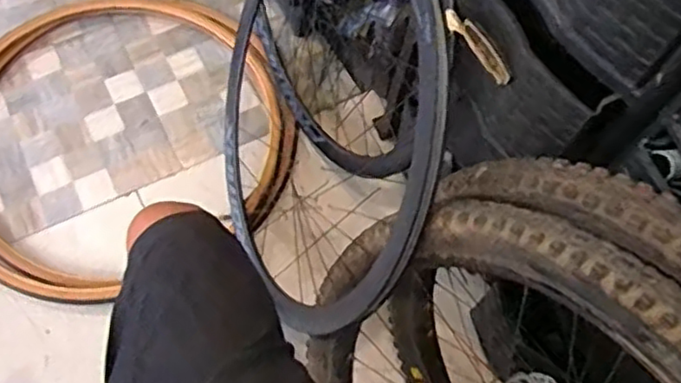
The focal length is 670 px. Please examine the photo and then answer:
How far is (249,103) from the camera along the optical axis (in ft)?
4.475

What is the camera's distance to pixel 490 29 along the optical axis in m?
0.792

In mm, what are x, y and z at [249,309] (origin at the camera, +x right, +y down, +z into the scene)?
(-91, 117, 670)

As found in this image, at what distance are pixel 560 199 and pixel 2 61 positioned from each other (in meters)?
1.149

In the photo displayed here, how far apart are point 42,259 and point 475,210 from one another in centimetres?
83.4

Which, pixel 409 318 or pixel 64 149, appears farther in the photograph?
pixel 64 149

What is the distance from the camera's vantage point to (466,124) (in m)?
1.024

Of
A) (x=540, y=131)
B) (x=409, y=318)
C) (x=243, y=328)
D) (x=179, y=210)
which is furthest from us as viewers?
(x=409, y=318)

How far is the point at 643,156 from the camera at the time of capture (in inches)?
26.83

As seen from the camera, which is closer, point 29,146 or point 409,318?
point 409,318

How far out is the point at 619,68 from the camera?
690 mm

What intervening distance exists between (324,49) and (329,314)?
63.6 centimetres

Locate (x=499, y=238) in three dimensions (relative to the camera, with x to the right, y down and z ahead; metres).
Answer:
(0.157, 0.046, 0.685)

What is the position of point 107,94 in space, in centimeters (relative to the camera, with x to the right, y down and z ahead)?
(-47.4, -19.6, 133.0)

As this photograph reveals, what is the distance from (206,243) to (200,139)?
2.083ft

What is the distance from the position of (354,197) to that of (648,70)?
0.459m

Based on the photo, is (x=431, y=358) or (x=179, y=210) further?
(x=431, y=358)

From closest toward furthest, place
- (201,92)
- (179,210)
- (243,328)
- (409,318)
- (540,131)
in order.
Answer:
(243,328) → (179,210) → (540,131) → (409,318) → (201,92)

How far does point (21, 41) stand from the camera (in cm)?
134.8

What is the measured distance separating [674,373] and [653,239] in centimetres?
11.1

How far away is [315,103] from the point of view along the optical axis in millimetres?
1329

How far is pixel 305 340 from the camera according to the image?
1014 millimetres

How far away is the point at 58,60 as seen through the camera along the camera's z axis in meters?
1.353
